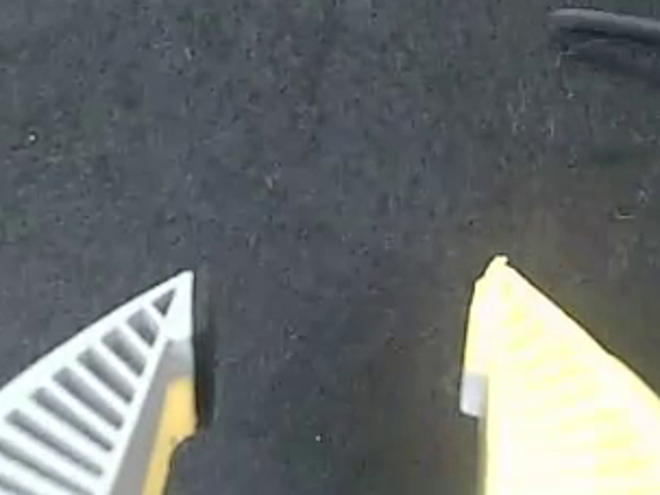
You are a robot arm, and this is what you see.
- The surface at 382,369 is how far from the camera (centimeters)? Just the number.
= 18.5
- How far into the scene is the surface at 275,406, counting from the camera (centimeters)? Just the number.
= 18.0
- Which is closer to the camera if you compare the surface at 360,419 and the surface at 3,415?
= surface at 3,415
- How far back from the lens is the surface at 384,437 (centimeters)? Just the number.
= 18.3
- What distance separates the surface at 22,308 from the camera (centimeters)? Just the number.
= 17.5
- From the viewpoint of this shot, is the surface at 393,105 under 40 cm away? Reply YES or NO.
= YES.
